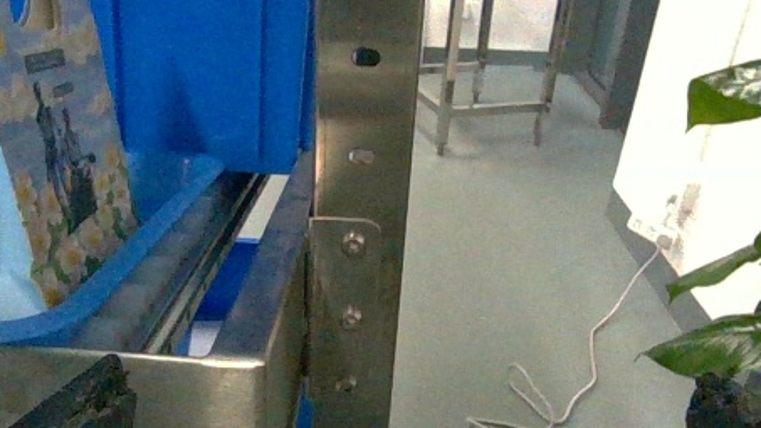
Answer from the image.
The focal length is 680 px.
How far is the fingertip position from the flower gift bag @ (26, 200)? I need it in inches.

8.5

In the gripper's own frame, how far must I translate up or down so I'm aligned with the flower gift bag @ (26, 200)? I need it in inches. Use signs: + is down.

2.1

